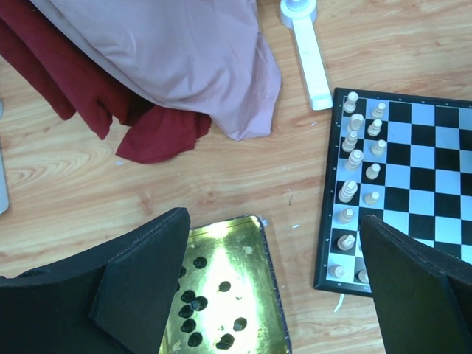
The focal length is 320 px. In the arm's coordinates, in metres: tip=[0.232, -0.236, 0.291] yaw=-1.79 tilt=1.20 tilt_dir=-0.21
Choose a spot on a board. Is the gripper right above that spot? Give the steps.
Board: pixel (450, 202)
Where the gripper would land: (284, 263)
Gap right in the picture ≈ 0.213 m
Gap up in the picture ≈ 0.076 m
Picture right, in the arm's axes = (cos(yaw), sin(yaw)) = (cos(-1.79), sin(-1.79)) = (-0.217, -0.976)
Picture up, in the arm's axes = (-sin(yaw), cos(yaw)) = (0.976, -0.217)
Move = gap right · picture right + gap up · picture up = 0.213 · (-0.217, -0.976) + 0.076 · (0.976, -0.217) = (0.028, -0.224) m
Target = tip + move = (0.232, -0.236) + (0.028, -0.224) = (0.260, -0.460) m
Distance to move = √(0.028² + (-0.224)²) = 0.226 m
Lined up (within 0.02 m)? 0.226 ≥ 0.02, so no
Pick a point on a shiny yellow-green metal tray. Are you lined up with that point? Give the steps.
Shiny yellow-green metal tray: pixel (226, 315)
Where the gripper would land: (284, 263)
Gap right in the picture ≈ -0.071 m
Gap up in the picture ≈ -0.064 m
Picture right, in the arm's axes = (cos(yaw), sin(yaw)) = (cos(-1.79), sin(-1.79)) = (-0.217, -0.976)
Picture up, in the arm's axes = (-sin(yaw), cos(yaw)) = (0.976, -0.217)
Move = gap right · picture right + gap up · picture up = -0.071 · (-0.217, -0.976) + (-0.064) · (0.976, -0.217) = (-0.047, 0.083) m
Target = tip + move = (0.232, -0.236) + (-0.047, 0.083) = (0.185, -0.153) m
Distance to move = √((-0.047)² + 0.083²) = 0.095 m
Lined up (within 0.02 m)? 0.095 ≥ 0.02, so no
